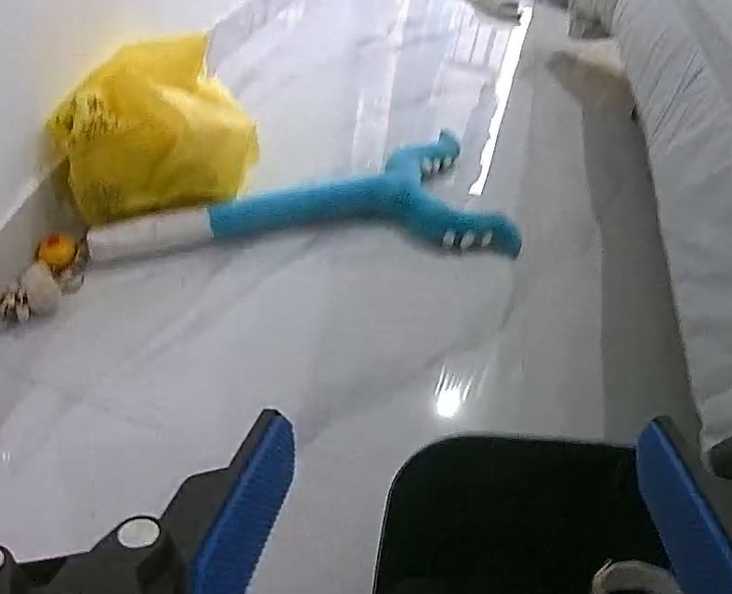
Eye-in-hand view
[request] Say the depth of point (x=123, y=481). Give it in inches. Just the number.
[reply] 22.0
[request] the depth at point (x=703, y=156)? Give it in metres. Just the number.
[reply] 0.551
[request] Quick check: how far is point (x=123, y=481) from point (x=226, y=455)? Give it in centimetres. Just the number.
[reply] 12.1
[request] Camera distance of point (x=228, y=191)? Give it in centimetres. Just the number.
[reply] 80.7
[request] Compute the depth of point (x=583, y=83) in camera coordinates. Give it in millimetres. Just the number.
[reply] 1306
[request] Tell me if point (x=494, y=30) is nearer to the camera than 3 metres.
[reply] yep
